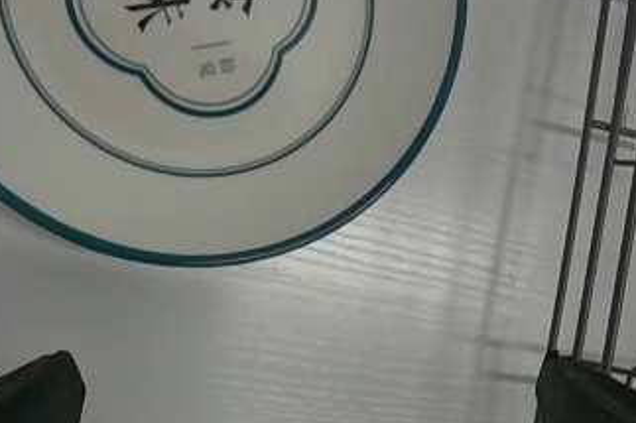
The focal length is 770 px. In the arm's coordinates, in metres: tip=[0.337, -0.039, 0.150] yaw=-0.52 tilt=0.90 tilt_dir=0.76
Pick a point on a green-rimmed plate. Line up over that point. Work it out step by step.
Green-rimmed plate: pixel (172, 16)
Spot straight below the gripper: (191, 316)
Offset right in the image ≈ -0.006 m
Offset up in the image ≈ 0.107 m
Image right, in the arm's axes = (cos(yaw), sin(yaw)) = (cos(-0.52), sin(-0.52)) = (0.868, -0.497)
Image up, in the arm's axes = (-sin(yaw), cos(yaw)) = (0.497, 0.868)
Move = offset right × image right + offset up × image up = -0.006 × (0.868, -0.497) + 0.107 × (0.497, 0.868) = (0.048, 0.096) m
New position = tip + move = (0.337, -0.039) + (0.048, 0.096) = (0.385, 0.057) m
Length of the move = √(0.048² + 0.096²) = 0.107 m
Already lined up (within 0.02 m)? 0.107 ≥ 0.02, so no
